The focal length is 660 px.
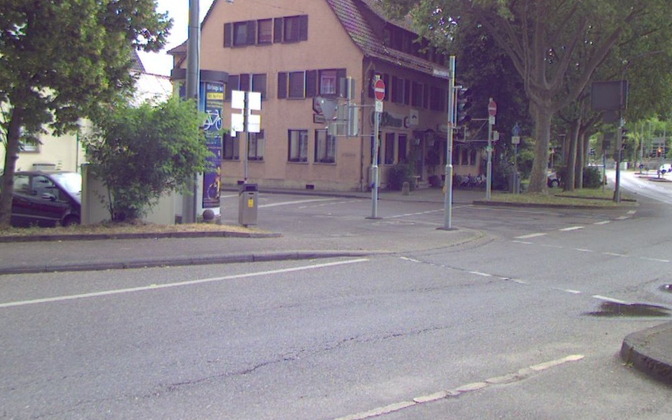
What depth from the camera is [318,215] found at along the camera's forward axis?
18.8m

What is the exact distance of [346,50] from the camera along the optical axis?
106ft

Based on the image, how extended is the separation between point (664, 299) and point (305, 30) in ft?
90.7

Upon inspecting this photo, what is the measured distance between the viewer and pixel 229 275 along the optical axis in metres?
8.60

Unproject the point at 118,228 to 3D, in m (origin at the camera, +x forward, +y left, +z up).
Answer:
(10.91, 3.65, -0.30)

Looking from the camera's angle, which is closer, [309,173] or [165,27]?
[165,27]

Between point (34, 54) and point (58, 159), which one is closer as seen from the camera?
point (34, 54)

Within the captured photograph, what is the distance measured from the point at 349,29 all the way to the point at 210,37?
8.60m

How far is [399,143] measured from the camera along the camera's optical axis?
123 ft

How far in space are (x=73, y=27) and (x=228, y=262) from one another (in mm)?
4020

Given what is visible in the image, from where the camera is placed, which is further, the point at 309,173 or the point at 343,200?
the point at 309,173

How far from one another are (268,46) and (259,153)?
550cm

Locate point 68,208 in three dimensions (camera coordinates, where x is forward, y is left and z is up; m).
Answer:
(15.15, 6.28, 0.03)

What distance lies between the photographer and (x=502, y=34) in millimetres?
34609

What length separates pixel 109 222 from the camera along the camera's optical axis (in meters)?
11.4

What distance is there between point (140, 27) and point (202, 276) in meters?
5.10

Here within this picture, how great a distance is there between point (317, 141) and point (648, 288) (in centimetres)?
3068

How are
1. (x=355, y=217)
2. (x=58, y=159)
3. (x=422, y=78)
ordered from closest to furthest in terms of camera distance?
(x=355, y=217), (x=58, y=159), (x=422, y=78)

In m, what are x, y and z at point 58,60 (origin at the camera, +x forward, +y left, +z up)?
(9.35, 4.08, 2.10)

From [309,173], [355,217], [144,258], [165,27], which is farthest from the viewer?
[309,173]

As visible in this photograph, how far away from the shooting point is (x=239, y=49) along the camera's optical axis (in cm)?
3557

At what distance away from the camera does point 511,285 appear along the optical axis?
8647 millimetres

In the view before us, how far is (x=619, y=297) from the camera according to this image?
8319mm
